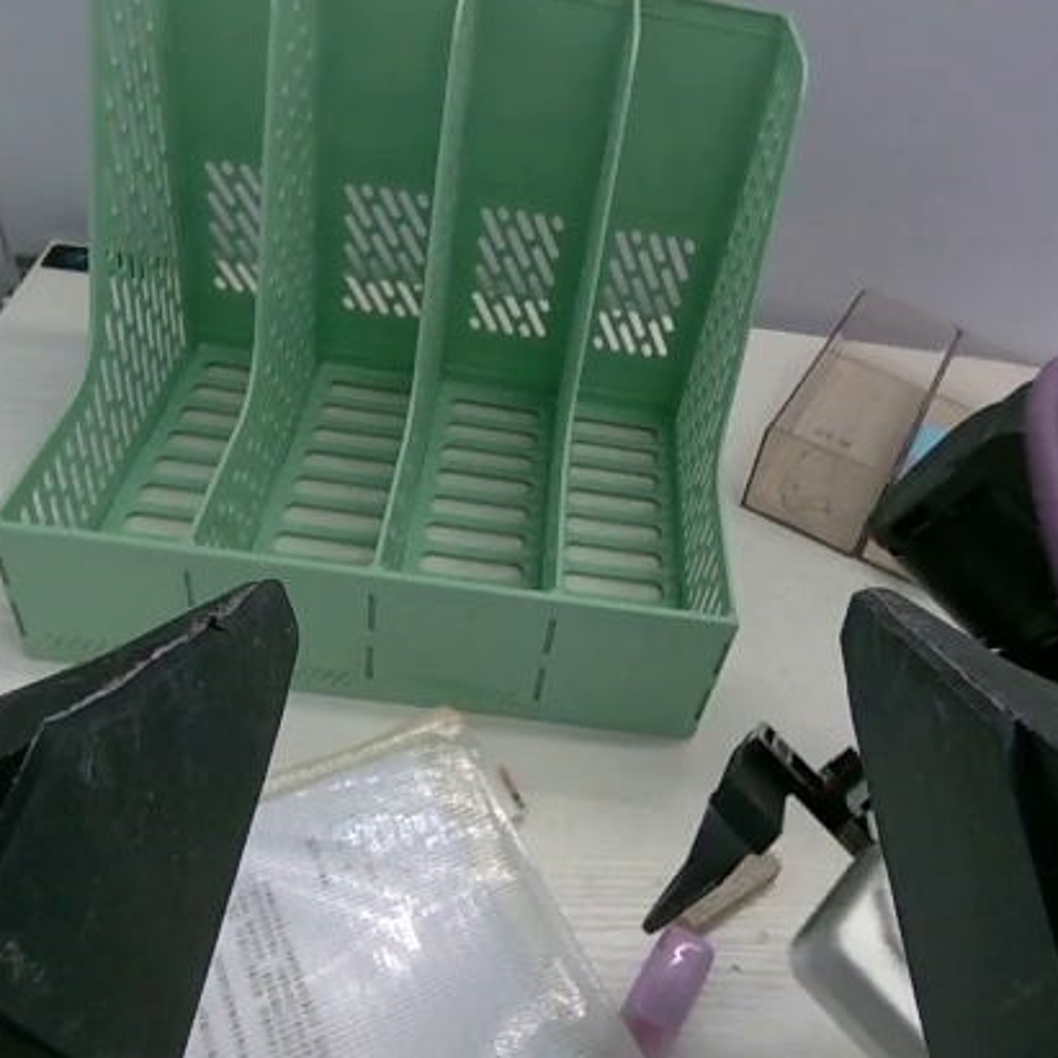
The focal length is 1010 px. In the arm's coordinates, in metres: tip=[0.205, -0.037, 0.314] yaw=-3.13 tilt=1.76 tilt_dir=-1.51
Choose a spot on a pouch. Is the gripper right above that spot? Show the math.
Pouch: pixel (389, 948)
Spot straight below the gripper: below the picture
Gap right in the picture ≈ -0.022 m
Gap up in the picture ≈ 0.088 m
Picture right, in the arm's axes = (cos(yaw), sin(yaw)) = (cos(-3.13), sin(-3.13)) = (-1.000, -0.012)
Picture up, in the arm's axes = (-sin(yaw), cos(yaw)) = (0.012, -1.000)
Move = gap right * picture right + gap up * picture up = -0.022 * (-1.000, -0.012) + 0.088 * (0.012, -1.000) = (0.023, -0.088) m
New position = tip + move = (0.205, -0.037) + (0.023, -0.088) = (0.228, -0.125) m
Length of the move = sqrt(0.023^2 + (-0.088)^2) = 0.091 m
Lined up (within 0.02 m)? 0.091 >= 0.02, so no
